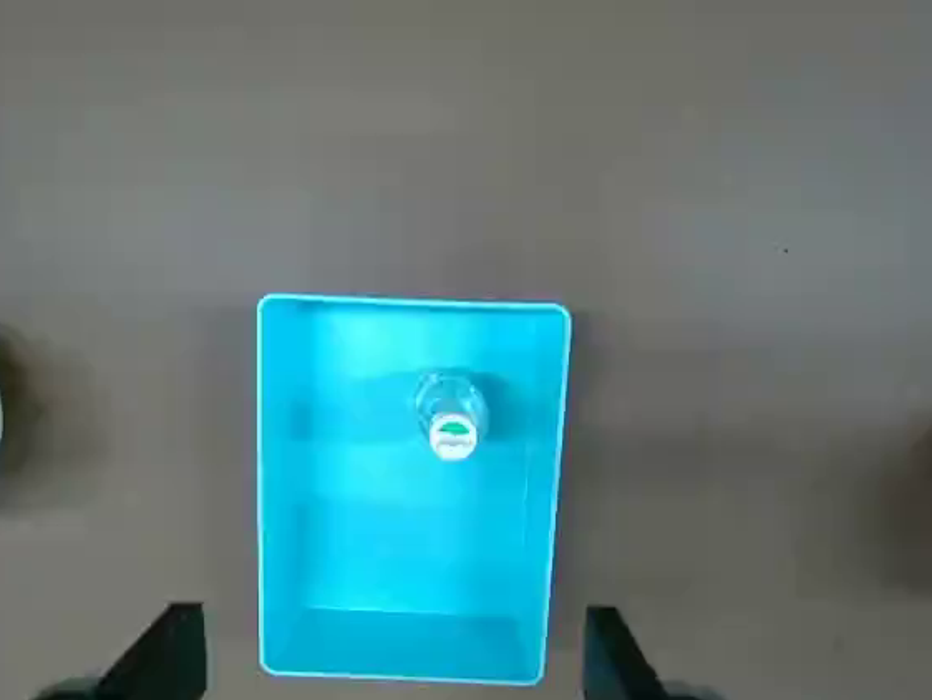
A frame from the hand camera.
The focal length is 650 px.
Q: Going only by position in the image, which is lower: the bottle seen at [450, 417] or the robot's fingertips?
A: The robot's fingertips.
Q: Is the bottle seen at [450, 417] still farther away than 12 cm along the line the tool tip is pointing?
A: Yes.
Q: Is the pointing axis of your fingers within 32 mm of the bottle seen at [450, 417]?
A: Yes.
